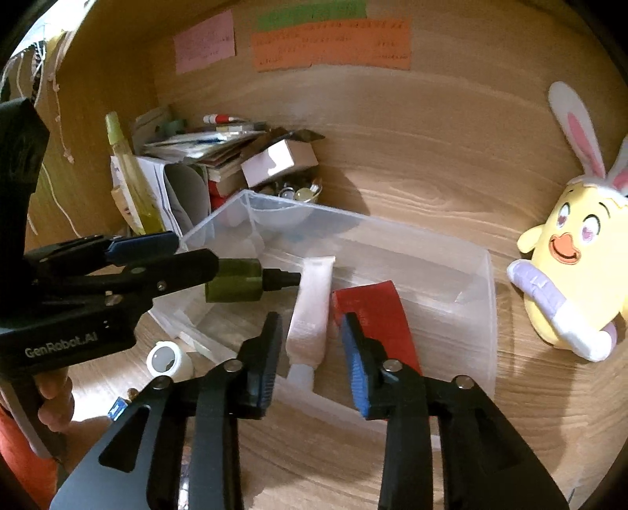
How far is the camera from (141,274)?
3.41 inches

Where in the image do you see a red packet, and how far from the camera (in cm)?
(377, 314), 19.2 cm

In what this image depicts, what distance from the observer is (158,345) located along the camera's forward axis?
176mm

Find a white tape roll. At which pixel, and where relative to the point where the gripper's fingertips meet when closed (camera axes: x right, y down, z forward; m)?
[169, 361], offset (-0.125, 0.053, 0.045)

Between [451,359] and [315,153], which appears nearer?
[451,359]

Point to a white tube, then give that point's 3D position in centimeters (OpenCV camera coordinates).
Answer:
(312, 306), at (0.3, 4.2, 21.7)

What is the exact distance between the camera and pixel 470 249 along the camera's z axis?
175mm

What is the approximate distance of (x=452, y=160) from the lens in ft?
0.77

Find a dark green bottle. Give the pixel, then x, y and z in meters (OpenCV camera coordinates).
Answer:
(236, 281), at (-0.064, 0.018, 0.202)

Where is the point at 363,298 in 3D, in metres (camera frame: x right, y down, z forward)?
(0.046, 0.032, 0.201)

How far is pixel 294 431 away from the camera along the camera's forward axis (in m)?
0.15

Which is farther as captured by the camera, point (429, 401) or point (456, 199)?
point (456, 199)

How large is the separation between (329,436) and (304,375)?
0.171 ft

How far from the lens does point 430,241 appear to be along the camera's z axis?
191 millimetres

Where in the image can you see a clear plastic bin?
(487, 314)

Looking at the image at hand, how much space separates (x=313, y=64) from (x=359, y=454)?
0.40m

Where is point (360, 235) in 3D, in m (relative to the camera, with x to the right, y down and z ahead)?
(0.047, -0.023, 0.223)

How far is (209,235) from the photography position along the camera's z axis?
0.22m

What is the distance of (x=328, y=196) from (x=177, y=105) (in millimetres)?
348

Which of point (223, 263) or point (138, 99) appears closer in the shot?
point (223, 263)

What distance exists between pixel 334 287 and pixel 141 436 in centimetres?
21.9

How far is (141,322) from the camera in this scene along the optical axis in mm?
223
